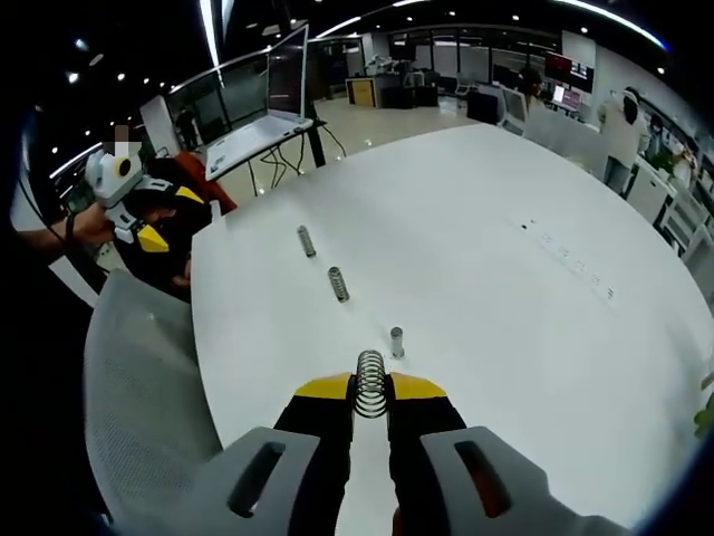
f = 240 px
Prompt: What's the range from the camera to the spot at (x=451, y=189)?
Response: about 45.7 centimetres

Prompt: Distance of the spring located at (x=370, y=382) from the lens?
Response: about 11.1 centimetres

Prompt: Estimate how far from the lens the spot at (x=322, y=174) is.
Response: about 56.4 centimetres

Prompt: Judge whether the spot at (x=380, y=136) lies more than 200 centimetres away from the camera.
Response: yes

